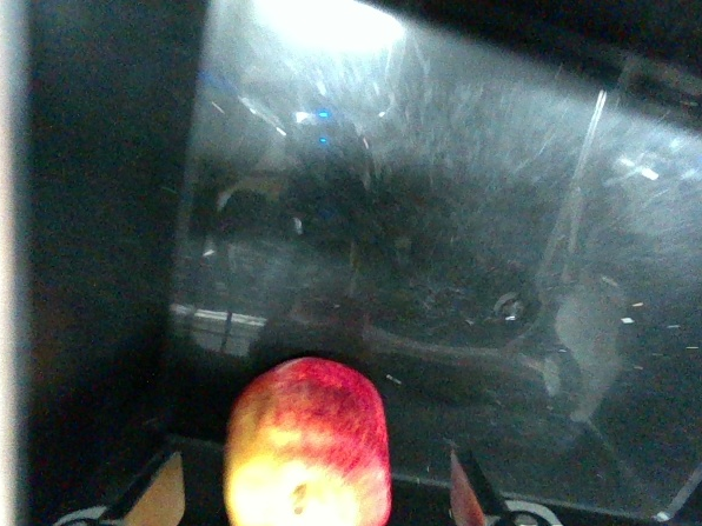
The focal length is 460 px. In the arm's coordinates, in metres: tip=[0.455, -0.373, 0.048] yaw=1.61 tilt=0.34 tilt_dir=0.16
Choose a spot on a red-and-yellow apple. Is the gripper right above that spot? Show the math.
Red-and-yellow apple: pixel (309, 459)
Going straight down, the gripper lands at: (319, 443)
Gap right in the image: about -0.004 m
Gap up in the image: about -0.004 m
Image right, in the arm's axes = (cos(yaw), sin(yaw)) = (cos(1.61), sin(1.61)) = (-0.039, 0.999)
Image up, in the arm's axes = (-sin(yaw), cos(yaw)) = (-0.999, -0.039)
Move = gap right * image right + gap up * image up = -0.004 * (-0.039, 0.999) + (-0.004) * (-0.999, -0.039) = (0.004, -0.004) m
New position = tip + move = (0.455, -0.373) + (0.004, -0.004) = (0.459, -0.377) m
Distance to move = sqrt(0.004^2 + (-0.004)^2) = 0.006 m
Lined up (within 0.02 m)? 0.006 < 0.02, so yes
